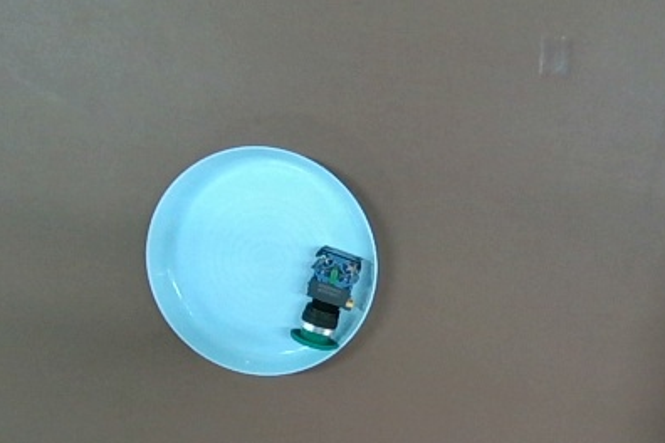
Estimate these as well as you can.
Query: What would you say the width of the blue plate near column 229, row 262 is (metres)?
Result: about 0.184 metres
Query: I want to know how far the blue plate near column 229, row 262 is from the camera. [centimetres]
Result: about 52.7 centimetres
